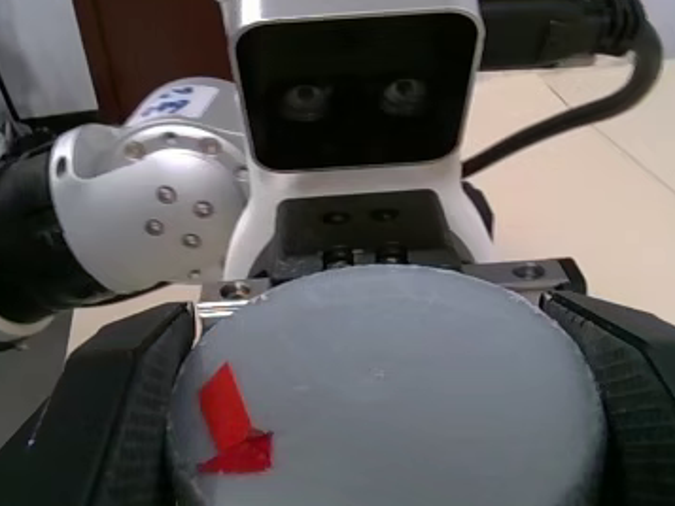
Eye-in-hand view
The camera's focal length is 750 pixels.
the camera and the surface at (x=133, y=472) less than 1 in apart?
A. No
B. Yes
A.
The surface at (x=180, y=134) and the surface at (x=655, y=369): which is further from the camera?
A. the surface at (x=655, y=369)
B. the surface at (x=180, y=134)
B.
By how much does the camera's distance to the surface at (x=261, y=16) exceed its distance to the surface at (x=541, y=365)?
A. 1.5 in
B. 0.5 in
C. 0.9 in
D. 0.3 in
A.
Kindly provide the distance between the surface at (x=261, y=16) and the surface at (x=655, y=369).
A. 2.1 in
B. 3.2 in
B.
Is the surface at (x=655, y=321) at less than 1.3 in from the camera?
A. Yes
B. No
B.
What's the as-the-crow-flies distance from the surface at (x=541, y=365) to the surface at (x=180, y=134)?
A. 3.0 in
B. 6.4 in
B.
